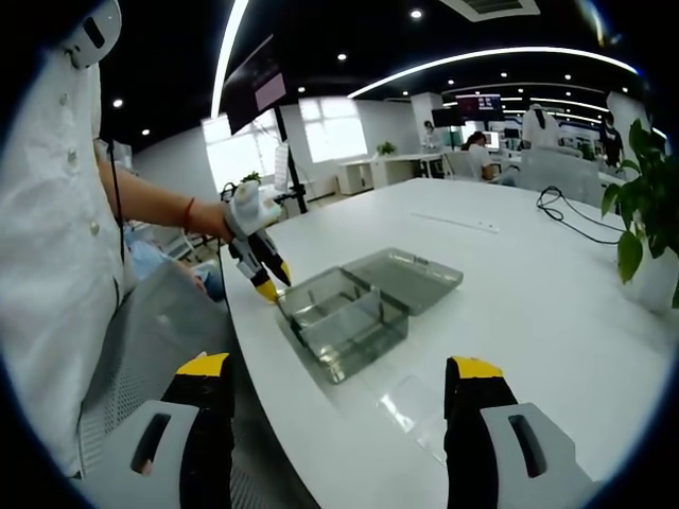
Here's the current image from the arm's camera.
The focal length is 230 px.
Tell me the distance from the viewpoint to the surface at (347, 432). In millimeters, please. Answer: 164 mm
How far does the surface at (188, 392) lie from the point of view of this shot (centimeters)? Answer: 8.9 cm
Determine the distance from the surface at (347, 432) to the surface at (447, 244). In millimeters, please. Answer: 416 mm
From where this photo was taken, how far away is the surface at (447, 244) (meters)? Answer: 0.453 m
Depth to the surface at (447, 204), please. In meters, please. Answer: 0.711 m
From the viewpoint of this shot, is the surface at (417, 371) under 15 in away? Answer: yes
